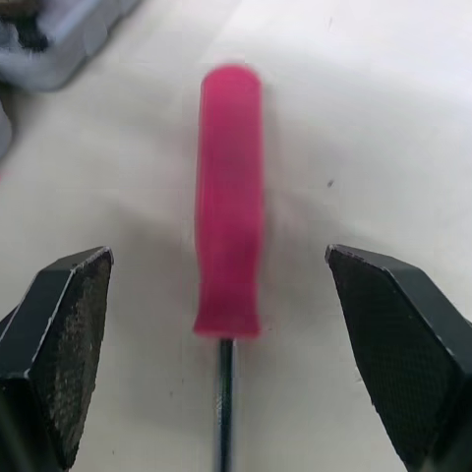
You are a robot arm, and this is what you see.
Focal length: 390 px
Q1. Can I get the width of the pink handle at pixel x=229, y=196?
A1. 0.7 inches

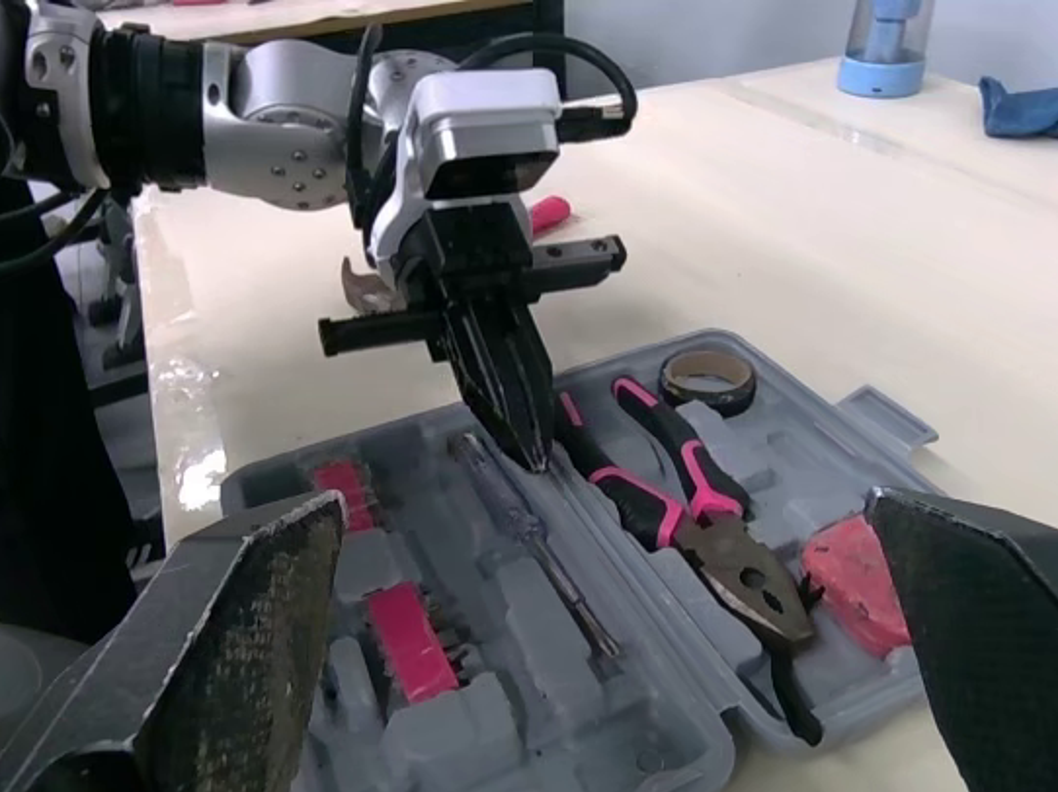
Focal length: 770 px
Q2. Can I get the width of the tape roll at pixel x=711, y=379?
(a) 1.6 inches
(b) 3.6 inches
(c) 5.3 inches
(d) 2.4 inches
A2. a

